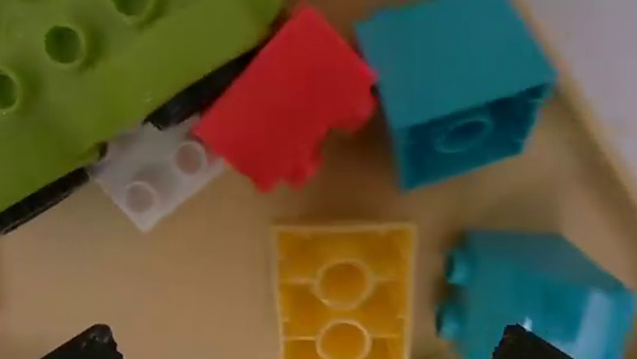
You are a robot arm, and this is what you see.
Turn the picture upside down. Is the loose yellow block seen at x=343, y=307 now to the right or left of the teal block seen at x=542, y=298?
Right.
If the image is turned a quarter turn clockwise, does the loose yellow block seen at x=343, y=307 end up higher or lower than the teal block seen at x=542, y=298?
Higher.
